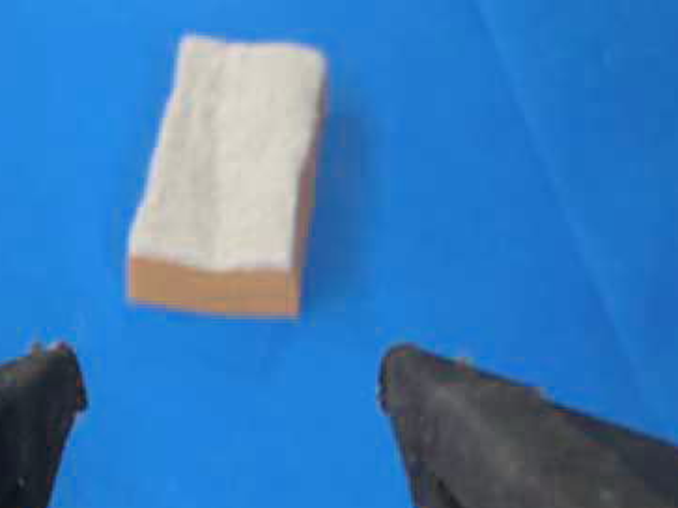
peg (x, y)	Not visible.
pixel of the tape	Not in the image.
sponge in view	1.
